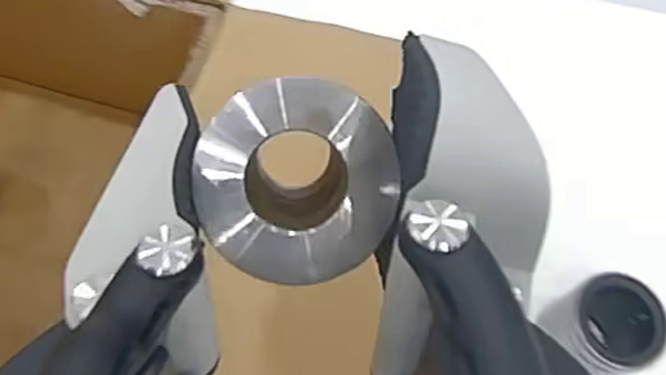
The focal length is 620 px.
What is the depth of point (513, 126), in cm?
9.3
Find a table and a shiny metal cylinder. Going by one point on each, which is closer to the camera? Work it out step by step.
Table: at (609, 108), depth ≈ 45.7 cm
Shiny metal cylinder: at (358, 183), depth ≈ 10.4 cm
Comparison: 10.4 < 45.7
Closer to the camera: shiny metal cylinder
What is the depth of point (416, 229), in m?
0.082
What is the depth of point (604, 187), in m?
0.427
